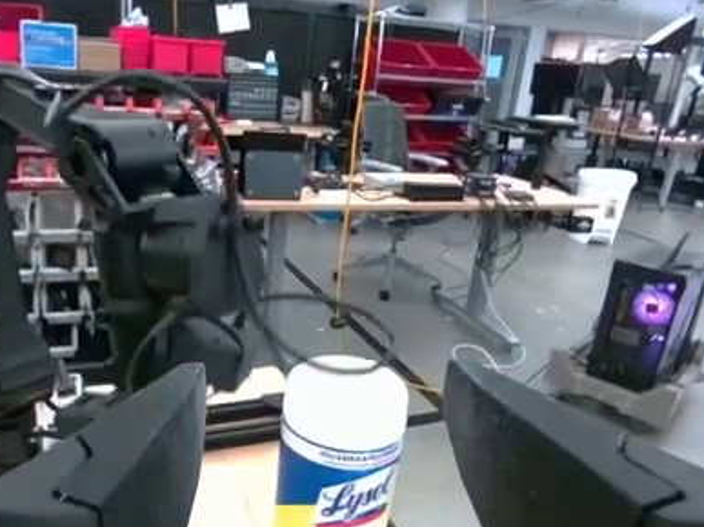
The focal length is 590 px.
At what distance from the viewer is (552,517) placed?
0.077 meters

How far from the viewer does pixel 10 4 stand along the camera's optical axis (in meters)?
2.966

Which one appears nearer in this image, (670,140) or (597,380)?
(597,380)

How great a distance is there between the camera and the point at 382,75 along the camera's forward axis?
15.276 feet

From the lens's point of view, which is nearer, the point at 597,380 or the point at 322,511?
the point at 322,511

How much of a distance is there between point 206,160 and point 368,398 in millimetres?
1954

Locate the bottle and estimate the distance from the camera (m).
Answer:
(339, 480), 0.480 m

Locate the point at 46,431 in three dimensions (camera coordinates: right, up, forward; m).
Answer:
(-0.347, -0.192, 0.625)

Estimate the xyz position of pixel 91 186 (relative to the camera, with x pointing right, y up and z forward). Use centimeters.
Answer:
(-17.4, 5.2, 37.7)

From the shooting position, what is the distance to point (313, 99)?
4.663 m

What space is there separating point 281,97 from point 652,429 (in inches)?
128.84

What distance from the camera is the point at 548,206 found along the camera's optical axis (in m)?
2.972

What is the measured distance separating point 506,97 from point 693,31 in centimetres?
153.8

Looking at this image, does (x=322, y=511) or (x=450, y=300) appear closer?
(x=322, y=511)

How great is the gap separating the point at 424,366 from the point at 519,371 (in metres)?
0.450

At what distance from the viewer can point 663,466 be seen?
7.1 centimetres

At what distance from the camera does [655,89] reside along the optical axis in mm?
5521

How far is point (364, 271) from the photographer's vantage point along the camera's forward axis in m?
3.986
